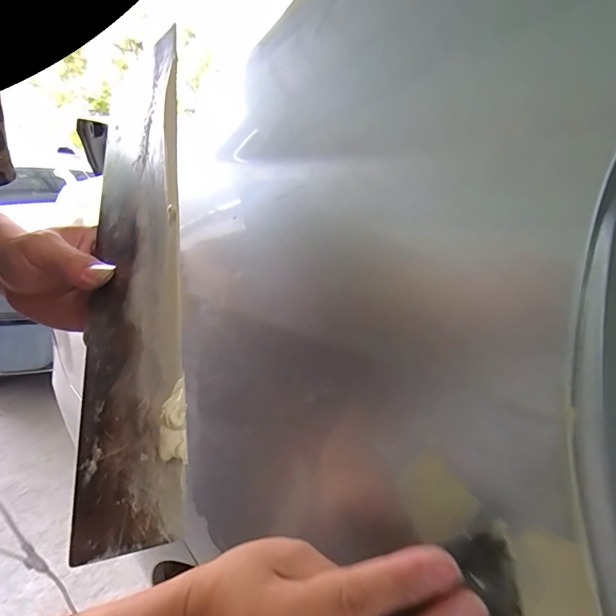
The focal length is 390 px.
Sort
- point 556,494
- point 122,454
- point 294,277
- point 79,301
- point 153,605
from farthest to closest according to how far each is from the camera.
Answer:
point 294,277 > point 79,301 > point 153,605 > point 122,454 > point 556,494

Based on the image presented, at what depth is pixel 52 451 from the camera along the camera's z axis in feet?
5.044

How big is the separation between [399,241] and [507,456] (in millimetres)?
167

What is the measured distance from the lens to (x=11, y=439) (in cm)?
157.5

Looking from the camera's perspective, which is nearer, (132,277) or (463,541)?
(463,541)

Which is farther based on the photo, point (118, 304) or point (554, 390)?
point (118, 304)

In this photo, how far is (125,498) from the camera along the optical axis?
0.593 feet

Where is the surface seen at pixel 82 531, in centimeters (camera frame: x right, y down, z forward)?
(-11.3, 11.2, 19.5)

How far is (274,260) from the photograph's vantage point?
39.3 centimetres

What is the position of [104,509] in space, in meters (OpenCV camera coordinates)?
(-0.098, 0.097, 0.188)

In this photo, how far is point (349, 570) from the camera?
0.574 feet

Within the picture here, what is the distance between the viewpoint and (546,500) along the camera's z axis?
0.166 metres

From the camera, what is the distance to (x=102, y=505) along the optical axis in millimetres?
189

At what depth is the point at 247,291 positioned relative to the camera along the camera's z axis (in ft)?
1.356

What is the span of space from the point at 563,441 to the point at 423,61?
203 mm

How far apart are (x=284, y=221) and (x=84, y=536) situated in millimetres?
283

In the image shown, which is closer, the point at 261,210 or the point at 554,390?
the point at 554,390

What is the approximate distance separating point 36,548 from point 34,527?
5.6 cm

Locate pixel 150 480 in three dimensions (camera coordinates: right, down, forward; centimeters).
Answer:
(-7.0, 7.7, 17.4)

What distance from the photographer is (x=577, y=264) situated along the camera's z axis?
0.171 meters

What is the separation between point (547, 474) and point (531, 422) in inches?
0.88

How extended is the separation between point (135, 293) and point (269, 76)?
254 millimetres

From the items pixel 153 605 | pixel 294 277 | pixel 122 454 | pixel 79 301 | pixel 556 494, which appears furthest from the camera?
pixel 294 277
